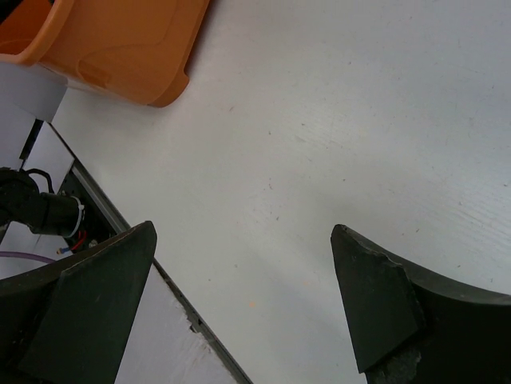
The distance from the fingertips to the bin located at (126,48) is 29.4 centimetres.
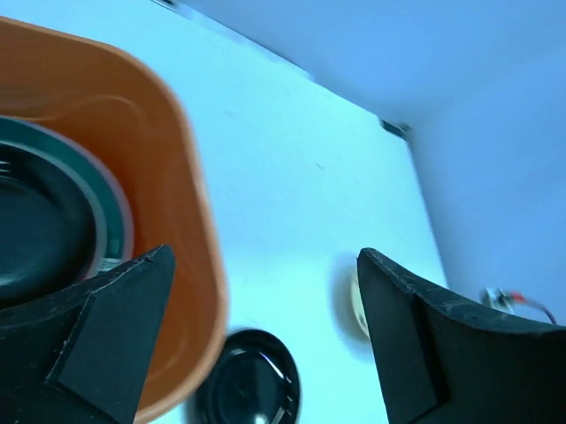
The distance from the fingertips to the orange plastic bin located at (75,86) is 25.0 centimetres.
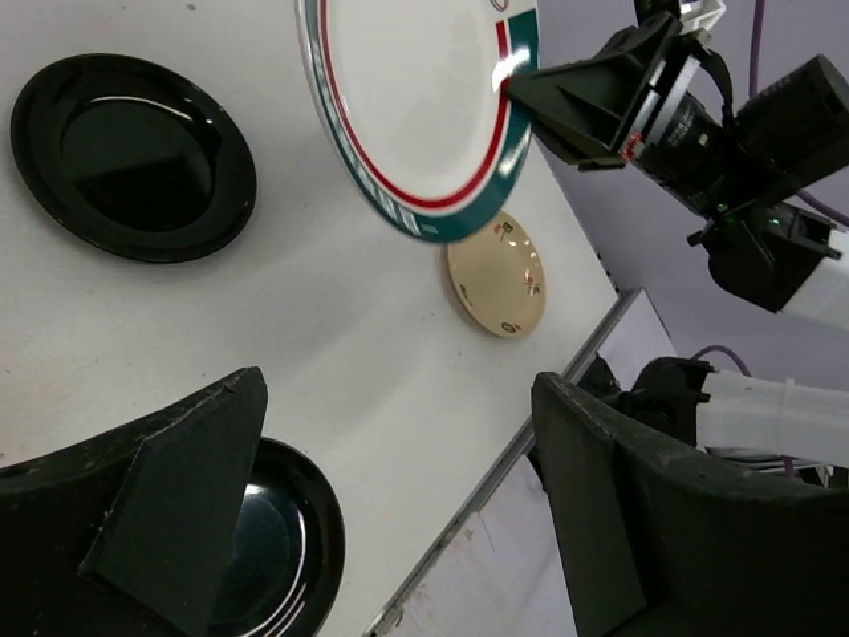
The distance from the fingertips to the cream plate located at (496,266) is 44.8 centimetres.
